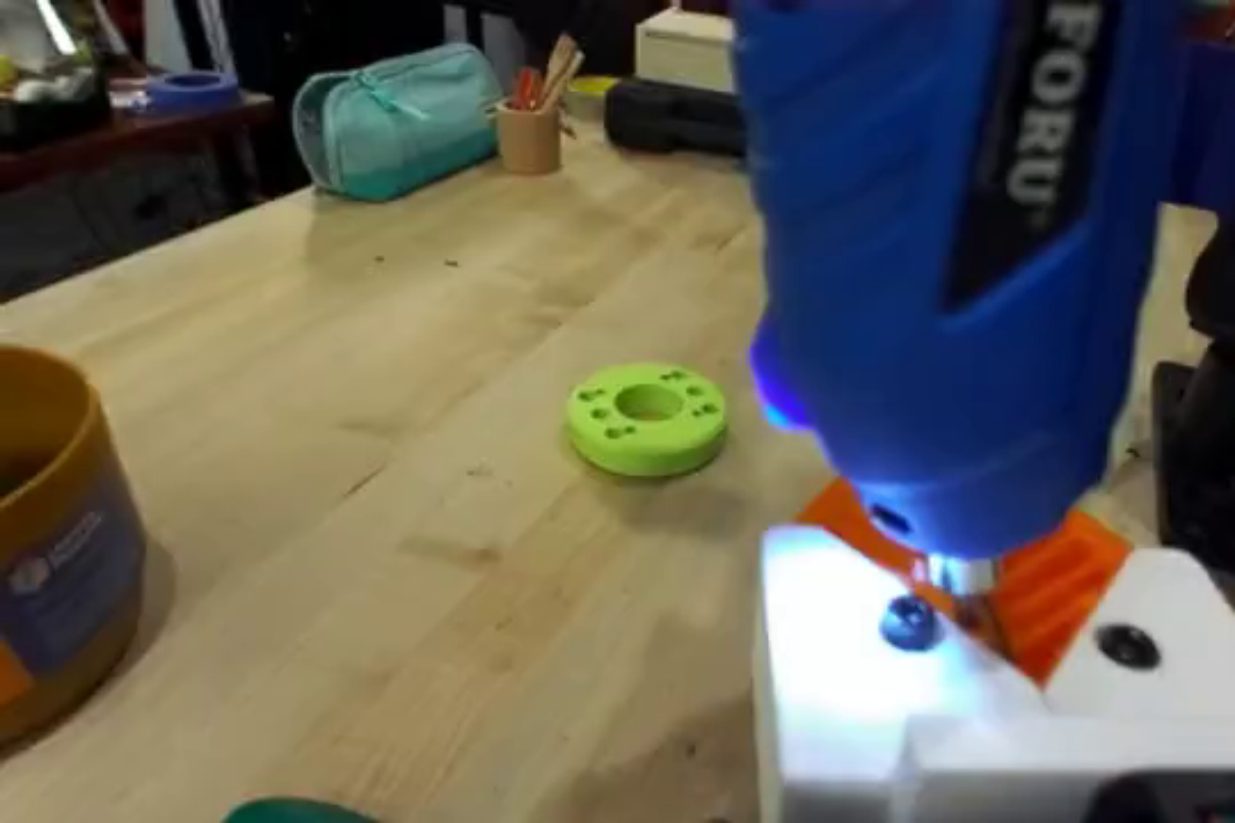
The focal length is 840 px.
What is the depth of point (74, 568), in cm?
28.4
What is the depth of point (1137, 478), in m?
0.47
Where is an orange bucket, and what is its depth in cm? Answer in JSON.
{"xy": [46, 574], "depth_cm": 27.4}
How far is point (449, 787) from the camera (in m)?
0.29
